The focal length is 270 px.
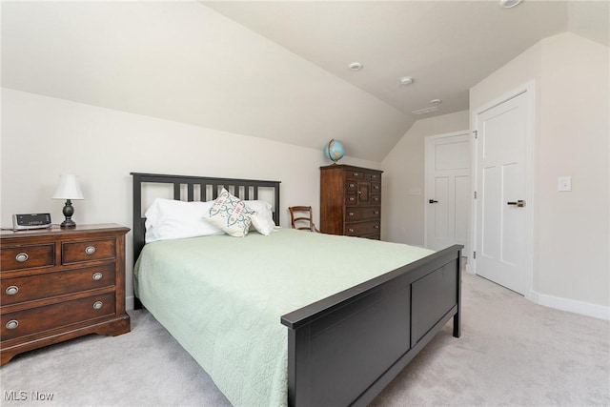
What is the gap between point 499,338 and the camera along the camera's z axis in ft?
6.12

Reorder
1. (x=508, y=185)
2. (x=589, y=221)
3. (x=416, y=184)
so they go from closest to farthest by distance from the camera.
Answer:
(x=589, y=221) → (x=508, y=185) → (x=416, y=184)

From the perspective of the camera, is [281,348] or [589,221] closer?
[281,348]

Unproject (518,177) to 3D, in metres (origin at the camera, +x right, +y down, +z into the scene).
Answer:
(2.19, -0.26, 2.76)

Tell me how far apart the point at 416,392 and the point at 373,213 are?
3189mm

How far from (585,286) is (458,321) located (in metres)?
1.35

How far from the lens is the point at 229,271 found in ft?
4.41

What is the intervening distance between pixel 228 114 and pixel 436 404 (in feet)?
9.53

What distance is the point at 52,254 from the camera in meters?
1.66

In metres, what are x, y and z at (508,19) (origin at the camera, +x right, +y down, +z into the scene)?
(1.66, -1.50, 2.20)

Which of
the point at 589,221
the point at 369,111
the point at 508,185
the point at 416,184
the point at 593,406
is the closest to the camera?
the point at 593,406

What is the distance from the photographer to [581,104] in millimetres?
2295

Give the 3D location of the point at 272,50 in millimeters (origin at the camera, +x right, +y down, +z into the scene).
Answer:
(-310, -1438, 2539)

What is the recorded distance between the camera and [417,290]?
4.74ft

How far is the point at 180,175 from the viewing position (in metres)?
2.62

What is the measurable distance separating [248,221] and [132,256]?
108cm

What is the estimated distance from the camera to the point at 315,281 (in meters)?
1.21

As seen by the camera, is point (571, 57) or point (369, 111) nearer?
point (571, 57)

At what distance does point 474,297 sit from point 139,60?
3629 mm

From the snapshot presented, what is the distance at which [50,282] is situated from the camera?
65.2 inches

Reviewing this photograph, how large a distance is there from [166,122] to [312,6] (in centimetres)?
167

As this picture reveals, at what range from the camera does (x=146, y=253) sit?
2.07 meters

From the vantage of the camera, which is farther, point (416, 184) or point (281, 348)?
point (416, 184)
